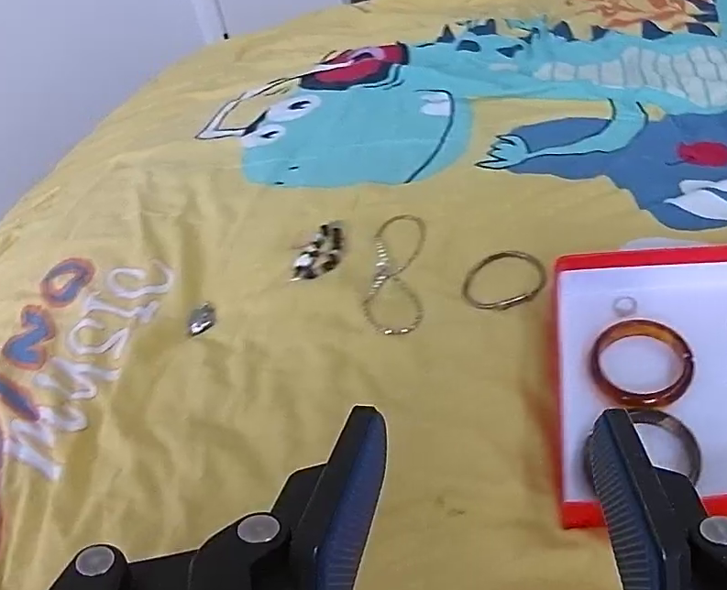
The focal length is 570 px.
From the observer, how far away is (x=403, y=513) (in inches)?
13.29

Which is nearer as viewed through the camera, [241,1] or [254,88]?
[254,88]

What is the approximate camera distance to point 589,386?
36.5 cm

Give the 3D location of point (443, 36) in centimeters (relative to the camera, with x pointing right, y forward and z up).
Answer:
(12.4, 90.9, 45.2)

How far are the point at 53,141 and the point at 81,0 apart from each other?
1.799 ft

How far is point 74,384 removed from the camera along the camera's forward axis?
50.7cm

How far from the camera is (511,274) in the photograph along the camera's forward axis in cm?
46.8

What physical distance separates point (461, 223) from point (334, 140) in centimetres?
27.1

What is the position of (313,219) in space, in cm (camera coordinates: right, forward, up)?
(-5.5, 59.9, 7.9)

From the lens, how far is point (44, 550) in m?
0.373

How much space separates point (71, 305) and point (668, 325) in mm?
623

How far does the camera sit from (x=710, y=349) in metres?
0.351

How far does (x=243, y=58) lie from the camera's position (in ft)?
3.837

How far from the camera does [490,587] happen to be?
28.7cm

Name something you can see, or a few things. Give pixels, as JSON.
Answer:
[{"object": "chain necklace", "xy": [396, 286]}, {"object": "dark bangle", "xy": [669, 445]}, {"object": "beaded bracelet", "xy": [319, 249]}, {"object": "amber bangle", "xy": [642, 363]}, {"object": "gold bangle", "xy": [502, 278]}]

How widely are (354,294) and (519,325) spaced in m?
0.151

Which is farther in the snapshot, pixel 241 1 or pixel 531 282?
pixel 241 1

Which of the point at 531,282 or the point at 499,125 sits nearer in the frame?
the point at 531,282
